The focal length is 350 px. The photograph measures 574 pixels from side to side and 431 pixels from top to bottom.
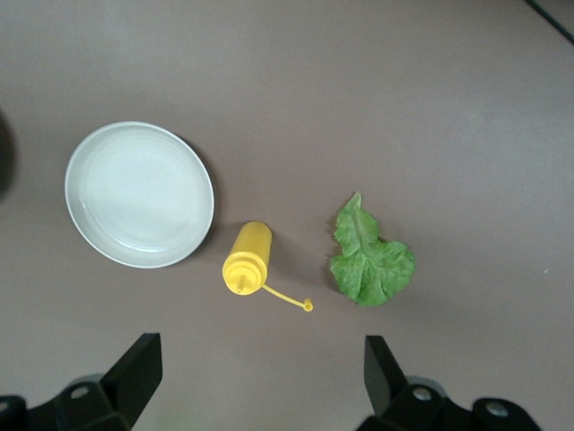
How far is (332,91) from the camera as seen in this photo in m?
0.45

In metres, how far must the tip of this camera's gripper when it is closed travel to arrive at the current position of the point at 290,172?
0.34

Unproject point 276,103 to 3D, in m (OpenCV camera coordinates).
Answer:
(-0.017, -0.150, 0.458)

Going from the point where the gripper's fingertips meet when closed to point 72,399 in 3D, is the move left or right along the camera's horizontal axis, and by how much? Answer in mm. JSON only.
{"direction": "left", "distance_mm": 53}

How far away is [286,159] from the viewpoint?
477mm

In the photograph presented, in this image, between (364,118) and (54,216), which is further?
(54,216)

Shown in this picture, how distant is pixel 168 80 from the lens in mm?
450

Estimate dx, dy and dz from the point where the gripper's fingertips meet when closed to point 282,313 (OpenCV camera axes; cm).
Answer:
(0.0, 9.0, 37.4)

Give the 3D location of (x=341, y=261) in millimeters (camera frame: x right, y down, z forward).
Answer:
(74, 63, 495)

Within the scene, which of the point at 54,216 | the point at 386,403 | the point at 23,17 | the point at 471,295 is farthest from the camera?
the point at 471,295

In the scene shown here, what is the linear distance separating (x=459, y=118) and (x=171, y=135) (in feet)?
1.25

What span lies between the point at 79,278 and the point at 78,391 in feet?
1.61

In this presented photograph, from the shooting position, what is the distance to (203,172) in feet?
1.51

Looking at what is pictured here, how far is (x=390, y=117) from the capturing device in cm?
46.2

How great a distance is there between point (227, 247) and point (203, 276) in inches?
2.36

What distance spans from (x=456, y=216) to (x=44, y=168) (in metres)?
0.59

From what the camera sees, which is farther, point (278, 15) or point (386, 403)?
point (278, 15)

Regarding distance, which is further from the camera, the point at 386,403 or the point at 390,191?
the point at 390,191

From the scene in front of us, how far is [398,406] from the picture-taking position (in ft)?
0.32

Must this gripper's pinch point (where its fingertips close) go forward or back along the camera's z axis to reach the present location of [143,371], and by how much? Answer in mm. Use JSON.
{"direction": "back", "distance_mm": 32}

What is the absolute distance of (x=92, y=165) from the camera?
0.47 metres

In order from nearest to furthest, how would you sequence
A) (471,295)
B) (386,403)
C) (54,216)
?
(386,403) < (54,216) < (471,295)

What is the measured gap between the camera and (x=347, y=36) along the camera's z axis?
1.432 feet

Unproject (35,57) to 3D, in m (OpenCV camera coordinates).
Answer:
(-0.326, -0.205, 0.442)

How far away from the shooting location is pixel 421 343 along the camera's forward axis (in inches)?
21.74

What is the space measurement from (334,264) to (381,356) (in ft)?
1.22

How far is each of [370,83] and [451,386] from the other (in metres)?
0.50
